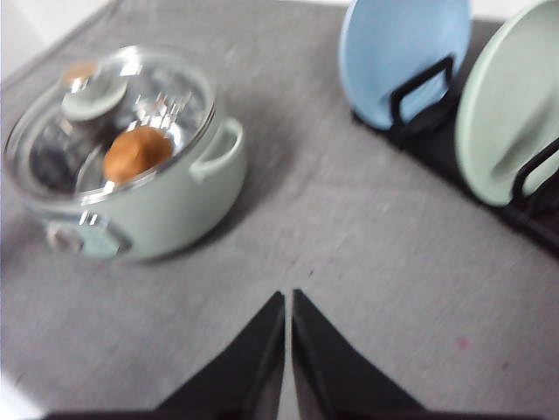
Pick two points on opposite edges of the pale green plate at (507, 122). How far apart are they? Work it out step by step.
Real span ≈ 17.7 cm
Edges: (507, 22), (507, 203)
Span in pixels = 203 − 22 = 181 px
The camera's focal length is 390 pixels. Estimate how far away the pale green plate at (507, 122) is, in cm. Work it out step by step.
Distance = focal length × real span / span in pixels = 390 × 17.7 / 181 = 38.1 cm
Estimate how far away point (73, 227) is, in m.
0.39
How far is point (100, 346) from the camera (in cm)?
42.7
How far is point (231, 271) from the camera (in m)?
0.45
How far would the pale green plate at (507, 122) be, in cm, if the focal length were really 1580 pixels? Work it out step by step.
Distance = focal length × real span / span in pixels = 1580 × 17.7 / 181 = 154.5 cm
